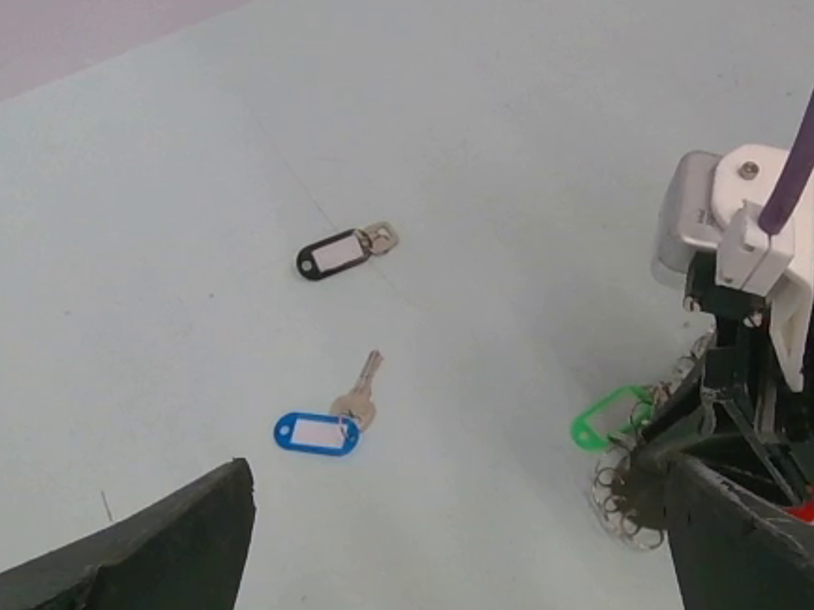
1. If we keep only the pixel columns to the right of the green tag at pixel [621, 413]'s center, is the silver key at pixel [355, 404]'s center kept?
no
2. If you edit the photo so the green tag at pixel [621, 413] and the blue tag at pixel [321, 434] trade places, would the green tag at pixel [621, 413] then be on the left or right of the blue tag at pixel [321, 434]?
left
